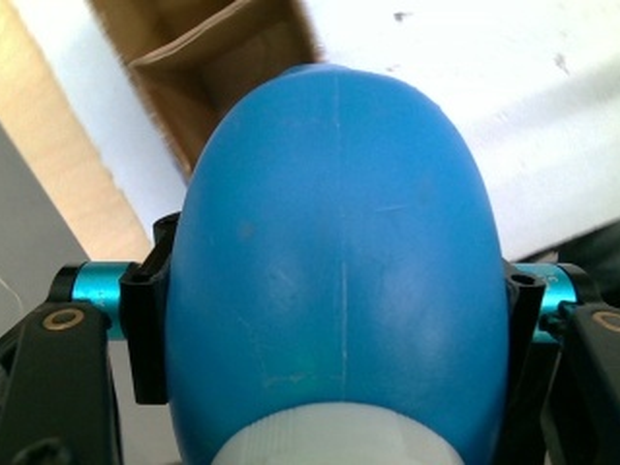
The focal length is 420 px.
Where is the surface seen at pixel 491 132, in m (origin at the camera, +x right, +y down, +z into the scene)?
(0.164, -0.091, 0.398)

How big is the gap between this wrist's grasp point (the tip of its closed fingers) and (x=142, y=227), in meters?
0.354

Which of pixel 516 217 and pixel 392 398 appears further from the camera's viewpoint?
pixel 516 217

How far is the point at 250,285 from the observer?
68 mm

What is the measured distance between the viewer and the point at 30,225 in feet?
3.621

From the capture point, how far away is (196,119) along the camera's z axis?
11.91 inches

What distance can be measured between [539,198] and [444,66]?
157 millimetres

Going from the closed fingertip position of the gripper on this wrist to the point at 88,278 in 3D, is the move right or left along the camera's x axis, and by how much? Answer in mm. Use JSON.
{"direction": "left", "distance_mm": 46}

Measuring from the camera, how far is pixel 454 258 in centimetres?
7.2

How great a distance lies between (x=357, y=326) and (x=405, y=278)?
0.44 inches

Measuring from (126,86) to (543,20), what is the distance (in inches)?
14.56

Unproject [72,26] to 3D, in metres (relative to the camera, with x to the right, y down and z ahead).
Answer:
(-0.216, -0.188, 0.363)

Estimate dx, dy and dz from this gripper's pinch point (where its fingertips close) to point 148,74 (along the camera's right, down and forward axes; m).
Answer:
(-0.094, -0.099, 0.123)

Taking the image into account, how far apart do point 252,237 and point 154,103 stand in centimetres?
19.1

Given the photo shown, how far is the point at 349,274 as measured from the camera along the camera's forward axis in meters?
0.067

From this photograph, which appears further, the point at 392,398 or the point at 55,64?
the point at 55,64

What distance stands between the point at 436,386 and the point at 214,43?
0.899 feet

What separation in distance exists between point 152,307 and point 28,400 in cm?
2.8

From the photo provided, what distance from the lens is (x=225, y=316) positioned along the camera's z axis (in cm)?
6.8

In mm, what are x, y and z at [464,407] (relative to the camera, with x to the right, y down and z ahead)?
(24, 28, 68)

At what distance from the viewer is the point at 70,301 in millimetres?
81

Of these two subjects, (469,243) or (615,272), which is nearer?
(469,243)

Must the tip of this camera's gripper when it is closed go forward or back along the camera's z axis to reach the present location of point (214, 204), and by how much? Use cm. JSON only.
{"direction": "back", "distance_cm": 4.0}

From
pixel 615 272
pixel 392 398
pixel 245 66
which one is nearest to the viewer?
pixel 392 398

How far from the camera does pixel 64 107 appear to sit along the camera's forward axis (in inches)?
15.17

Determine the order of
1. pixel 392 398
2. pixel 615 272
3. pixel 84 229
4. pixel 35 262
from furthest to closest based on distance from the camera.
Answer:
pixel 35 262
pixel 615 272
pixel 84 229
pixel 392 398

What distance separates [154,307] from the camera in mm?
78
